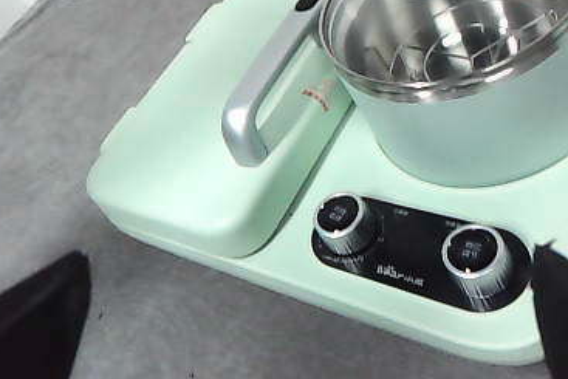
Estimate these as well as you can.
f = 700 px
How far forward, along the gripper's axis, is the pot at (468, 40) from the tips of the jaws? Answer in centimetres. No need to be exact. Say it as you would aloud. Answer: twenty-eight centimetres
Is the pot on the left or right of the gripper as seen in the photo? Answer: right
